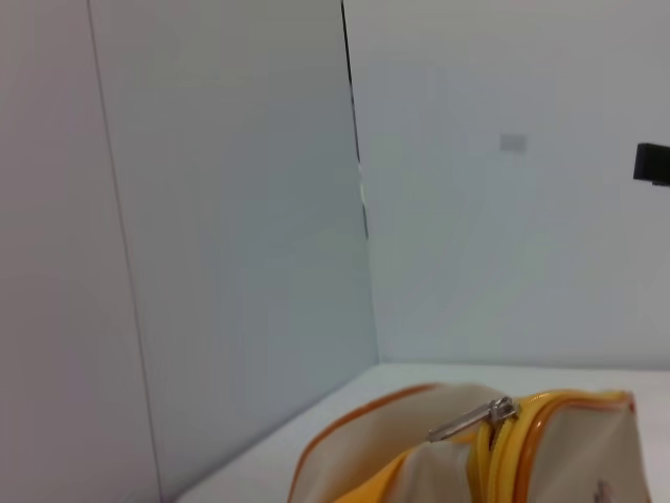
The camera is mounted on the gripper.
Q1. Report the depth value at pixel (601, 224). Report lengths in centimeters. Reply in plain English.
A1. About 79.9 centimeters from the camera.

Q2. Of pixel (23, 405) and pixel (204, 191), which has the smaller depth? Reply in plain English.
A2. That would be pixel (23, 405).

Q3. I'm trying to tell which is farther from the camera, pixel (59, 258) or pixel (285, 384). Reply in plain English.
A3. pixel (285, 384)

